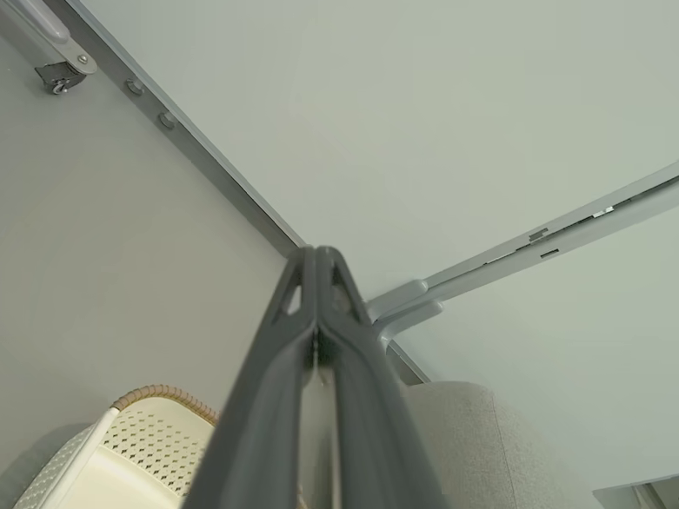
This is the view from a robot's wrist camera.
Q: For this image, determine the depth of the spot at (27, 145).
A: Roughly 22.2 in.
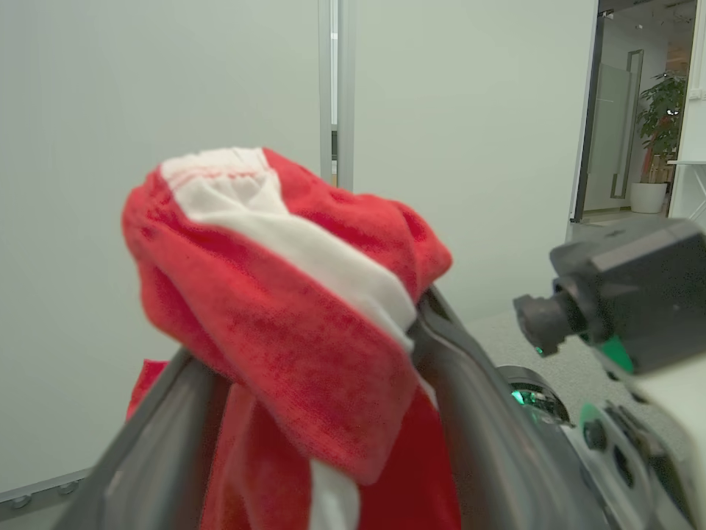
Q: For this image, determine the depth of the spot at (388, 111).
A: Roughly 34.3 in.
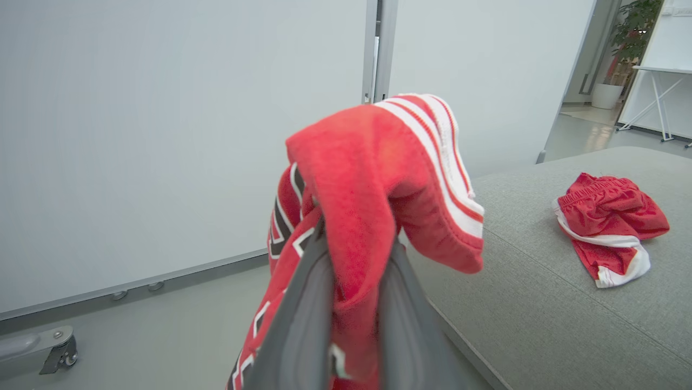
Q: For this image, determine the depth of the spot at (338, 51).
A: Roughly 25.1 in.
